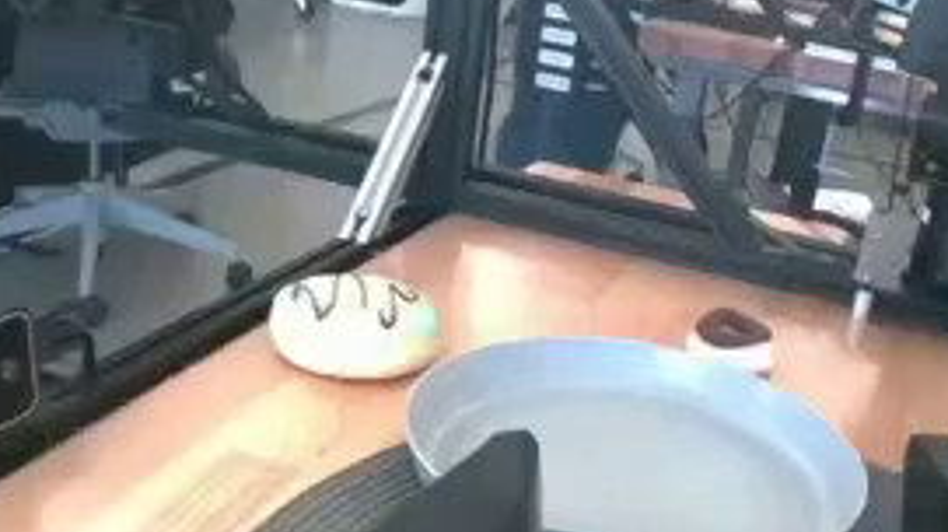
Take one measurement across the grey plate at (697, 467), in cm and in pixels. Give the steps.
True span ≈ 19.3 cm
Edge pixels: (427, 371), (852, 524)
Span in the image = √((852 − 427)² + (524 − 371)²) = 452 px
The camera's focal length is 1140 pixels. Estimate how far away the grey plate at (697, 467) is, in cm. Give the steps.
Depth = focal length × true span / span in the image = 1140 × 19.3 / 452 = 48.7 cm
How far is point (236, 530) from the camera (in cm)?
41.4
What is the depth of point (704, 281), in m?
0.763
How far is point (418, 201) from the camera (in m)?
0.801
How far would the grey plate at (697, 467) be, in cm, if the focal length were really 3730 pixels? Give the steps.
Depth = focal length × true span / span in the image = 3730 × 19.3 / 452 = 159.3 cm
